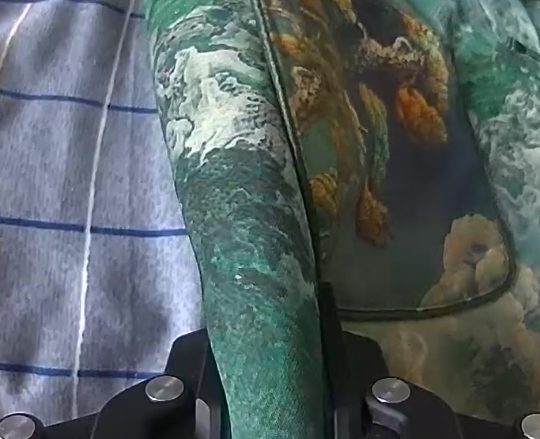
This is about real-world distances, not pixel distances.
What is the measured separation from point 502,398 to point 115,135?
7.38 inches

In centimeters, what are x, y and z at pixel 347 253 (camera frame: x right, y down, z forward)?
(2.6, 1.2, 16.3)

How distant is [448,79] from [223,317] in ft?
0.581

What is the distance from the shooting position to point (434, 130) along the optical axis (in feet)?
0.654

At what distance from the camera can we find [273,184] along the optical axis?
0.353 feet

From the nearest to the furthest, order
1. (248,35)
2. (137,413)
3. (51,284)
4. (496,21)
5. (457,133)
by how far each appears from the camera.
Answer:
(137,413), (248,35), (51,284), (457,133), (496,21)

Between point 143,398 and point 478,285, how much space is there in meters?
0.153

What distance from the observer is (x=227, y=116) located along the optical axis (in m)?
0.117

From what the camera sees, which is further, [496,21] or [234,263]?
[496,21]

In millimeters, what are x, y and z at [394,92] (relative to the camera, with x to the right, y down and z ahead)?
(52, -52, 194)

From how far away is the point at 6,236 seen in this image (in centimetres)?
15.4

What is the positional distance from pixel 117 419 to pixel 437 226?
0.490ft

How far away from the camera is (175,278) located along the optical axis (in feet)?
0.560

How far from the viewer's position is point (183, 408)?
0.251 feet

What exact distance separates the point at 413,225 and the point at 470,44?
0.122 meters

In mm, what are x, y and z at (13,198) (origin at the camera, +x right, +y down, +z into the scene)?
(-92, -6, 158)

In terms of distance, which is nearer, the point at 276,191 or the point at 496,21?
the point at 276,191

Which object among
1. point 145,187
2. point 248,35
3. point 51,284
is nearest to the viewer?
point 248,35

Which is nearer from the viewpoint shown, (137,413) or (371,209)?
(137,413)

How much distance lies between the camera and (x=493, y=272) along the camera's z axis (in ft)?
0.629

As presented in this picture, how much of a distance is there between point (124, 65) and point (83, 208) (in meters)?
0.066

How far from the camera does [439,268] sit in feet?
0.592

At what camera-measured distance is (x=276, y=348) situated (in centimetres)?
8.5
